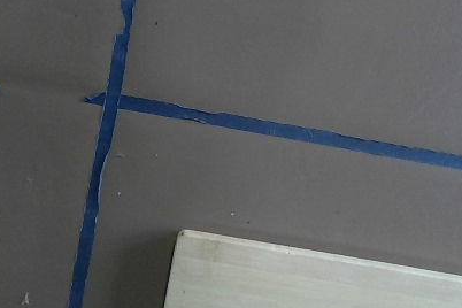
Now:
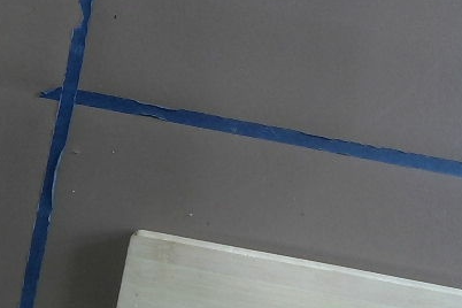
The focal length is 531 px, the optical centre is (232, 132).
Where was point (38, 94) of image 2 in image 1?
[82, 100]
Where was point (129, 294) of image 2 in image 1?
[176, 292]
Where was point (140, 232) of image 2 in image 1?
[187, 232]
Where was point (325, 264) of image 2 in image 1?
[361, 260]
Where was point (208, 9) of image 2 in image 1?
[247, 15]
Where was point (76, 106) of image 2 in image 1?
[120, 110]
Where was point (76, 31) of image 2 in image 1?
[118, 37]
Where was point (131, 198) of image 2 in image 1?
[175, 199]
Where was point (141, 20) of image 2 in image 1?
[182, 26]
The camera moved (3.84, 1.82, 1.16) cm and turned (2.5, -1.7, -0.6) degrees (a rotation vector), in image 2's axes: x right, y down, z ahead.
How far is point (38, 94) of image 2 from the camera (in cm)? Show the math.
Match in image 1: (82, 100)
Lens distortion: small
Without the rotation = (82, 100) rotated by (-2.5, 1.7, 0.6) degrees = (99, 122)
Shift in x = 99 − 38 = 61 px
Pixels from centre = 99 − 232 = -133 px
Depth = (focal length × move right − pixels from centre × move ahead) / shift = (531 × 3.84 − (-133) × 1.16) / 61 = (2039.04 − (-154.28)) / 61 = 2193.32 / 61 = 36.0 cm
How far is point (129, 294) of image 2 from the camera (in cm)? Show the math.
Match in image 1: (176, 292)
Lens distortion: small
Without the rotation = (176, 292) rotated by (-2.5, 1.7, 0.6) degrees = (189, 317)
Shift in x = 189 − 129 = 60 px
Pixels from centre = 189 − 232 = -43 px
Depth = (focal length × move right − pixels from centre × move ahead) / shift = (531 × 3.84 − (-43) × 1.16) / 60 = (2039.04 − (-49.88)) / 60 = 2088.92 / 60 = 34.8 cm
